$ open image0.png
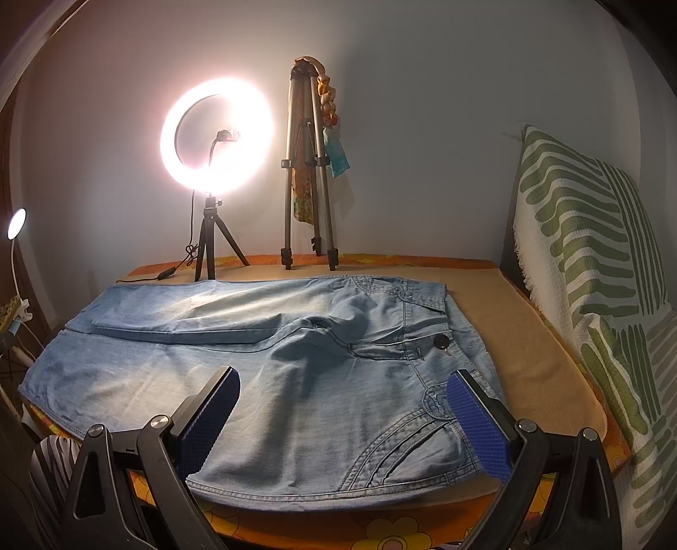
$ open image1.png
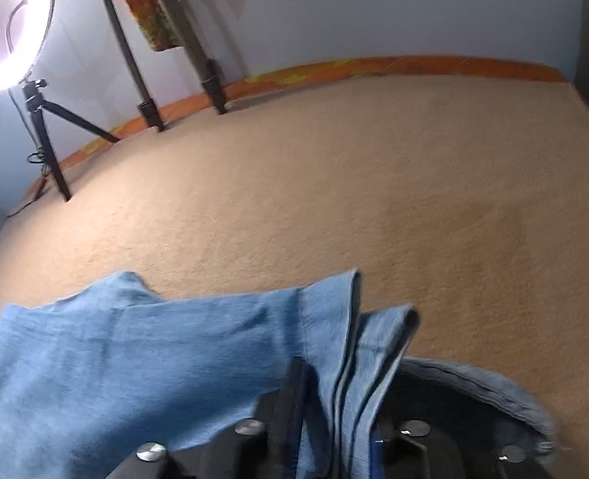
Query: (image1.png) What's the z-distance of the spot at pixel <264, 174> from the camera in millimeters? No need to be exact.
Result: 295 mm.
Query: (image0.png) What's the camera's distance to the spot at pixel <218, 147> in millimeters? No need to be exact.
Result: It's roughly 479 mm from the lens.
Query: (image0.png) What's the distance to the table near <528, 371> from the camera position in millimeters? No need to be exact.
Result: Looks like 284 mm.
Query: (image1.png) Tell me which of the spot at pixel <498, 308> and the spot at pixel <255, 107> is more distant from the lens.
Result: The spot at pixel <255, 107> is further.
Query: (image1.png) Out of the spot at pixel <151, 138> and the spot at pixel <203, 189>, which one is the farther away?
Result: The spot at pixel <151, 138> is the more distant one.
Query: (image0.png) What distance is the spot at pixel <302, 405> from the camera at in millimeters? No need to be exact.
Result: 233 mm, roughly.
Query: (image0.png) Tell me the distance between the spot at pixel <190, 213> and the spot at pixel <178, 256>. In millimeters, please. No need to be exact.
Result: Around 153 mm.
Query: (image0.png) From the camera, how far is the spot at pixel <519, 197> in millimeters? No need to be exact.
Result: Somewhere near 534 mm.
